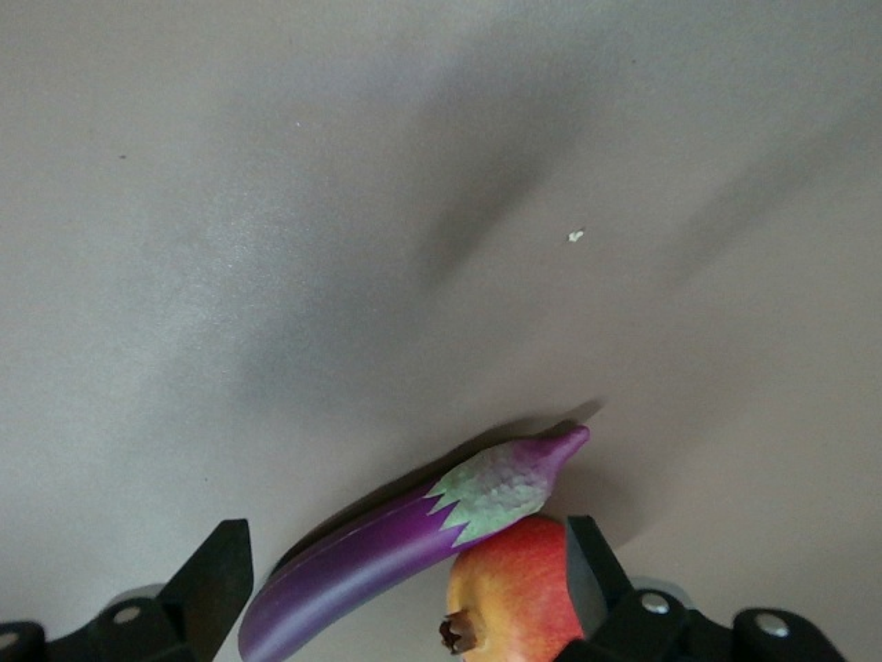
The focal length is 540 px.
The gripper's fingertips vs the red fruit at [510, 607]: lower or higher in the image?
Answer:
higher
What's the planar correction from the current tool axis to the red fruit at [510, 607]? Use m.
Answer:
0.041 m right and 0.072 m down
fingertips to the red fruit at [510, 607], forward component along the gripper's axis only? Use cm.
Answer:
about 6.6 cm
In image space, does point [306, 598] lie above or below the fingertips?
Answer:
below
